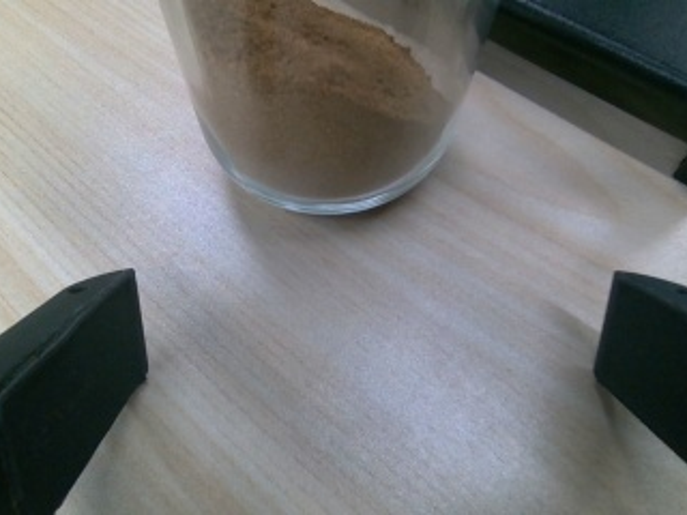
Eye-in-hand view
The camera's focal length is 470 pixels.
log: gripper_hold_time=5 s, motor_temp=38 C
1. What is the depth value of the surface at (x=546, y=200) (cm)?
That's 15.9cm.
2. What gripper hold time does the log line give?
The log line gives a gripper hold time of 5 s.
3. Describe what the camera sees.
A clear glass container partly filled with brown powder stands on a pale wood-grain surface. Two dark gripper fingers reach in from the left and right edges. Something black is partly visible in the top right corner.
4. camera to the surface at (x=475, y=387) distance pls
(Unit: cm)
12.8cm, roughly.
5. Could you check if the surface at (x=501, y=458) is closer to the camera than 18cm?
yes
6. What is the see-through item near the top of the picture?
A glass container
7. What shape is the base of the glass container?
Round
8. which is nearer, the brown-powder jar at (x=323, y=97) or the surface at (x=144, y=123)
It looks like the brown-powder jar at (x=323, y=97) is nearer.
